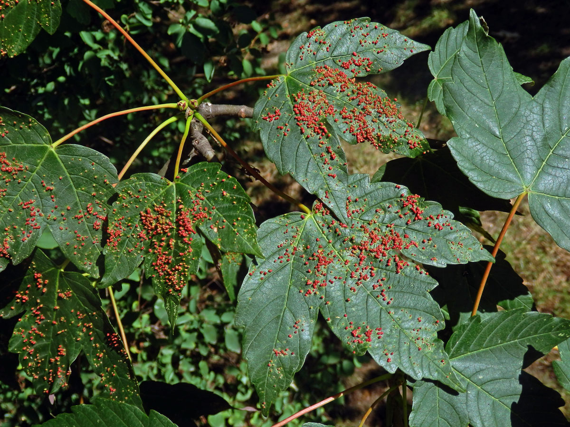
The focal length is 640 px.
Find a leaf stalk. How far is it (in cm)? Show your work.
Location: (109, 116)
Edges: (51, 144), (176, 103)
Span in pixels = sqrt((176 - 51)^2 + (144 - 103)^2) = 132 px
Physical span: about 6.4 cm
Depth = focal length * physical span / span in pixels = 640 * 6.4 / 132 = 31.0 cm
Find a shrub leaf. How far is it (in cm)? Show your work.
Location: (335, 103)
Edges: (292, 174), (383, 26)
Span in pixels = sqrt((383 - 292)^2 + (174 - 26)^2) = 174 px
Physical span: about 7.9 cm
Depth = focal length * physical span / span in pixels = 640 * 7.9 / 174 = 29.1 cm
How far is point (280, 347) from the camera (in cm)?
28.6
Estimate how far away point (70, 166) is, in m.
0.30
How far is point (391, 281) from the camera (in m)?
0.29
